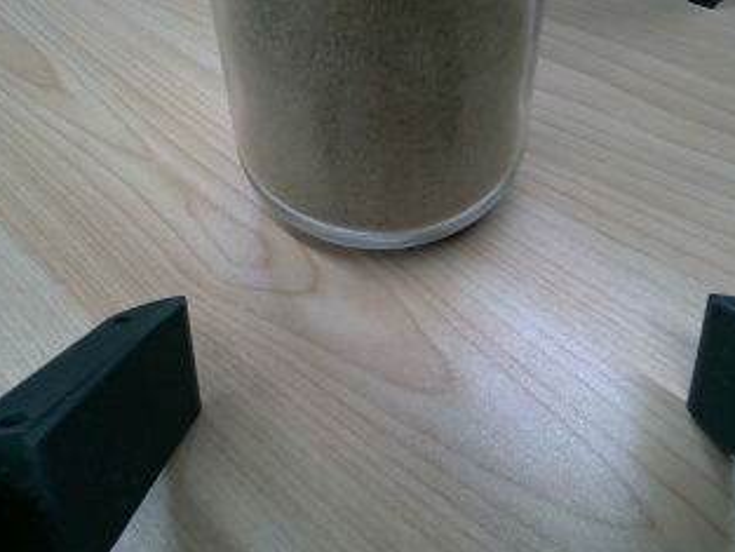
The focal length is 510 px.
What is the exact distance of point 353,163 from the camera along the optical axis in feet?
0.286

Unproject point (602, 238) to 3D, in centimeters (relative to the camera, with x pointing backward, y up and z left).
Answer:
(-10.7, 0.8, -5.0)

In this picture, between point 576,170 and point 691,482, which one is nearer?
point 691,482

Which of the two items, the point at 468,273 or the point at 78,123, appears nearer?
the point at 468,273

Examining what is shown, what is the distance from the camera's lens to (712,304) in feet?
0.231

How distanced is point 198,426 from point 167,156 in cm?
7.1

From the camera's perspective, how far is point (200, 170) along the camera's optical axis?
0.401 feet

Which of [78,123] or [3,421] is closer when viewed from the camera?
[3,421]

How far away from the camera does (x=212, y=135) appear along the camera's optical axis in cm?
13.0

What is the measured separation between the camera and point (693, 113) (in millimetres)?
132

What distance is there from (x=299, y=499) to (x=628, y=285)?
0.241 feet

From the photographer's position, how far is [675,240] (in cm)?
10.6

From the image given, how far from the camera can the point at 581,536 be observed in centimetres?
7.2

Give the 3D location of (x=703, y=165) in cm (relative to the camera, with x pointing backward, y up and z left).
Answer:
(-12.0, 2.7, -8.2)

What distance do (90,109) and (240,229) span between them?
0.063 metres

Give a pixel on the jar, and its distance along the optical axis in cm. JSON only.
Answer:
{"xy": [379, 102], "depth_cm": 7.8}

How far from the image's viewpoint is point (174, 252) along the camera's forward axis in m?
0.107

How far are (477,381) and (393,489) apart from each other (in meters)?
0.023
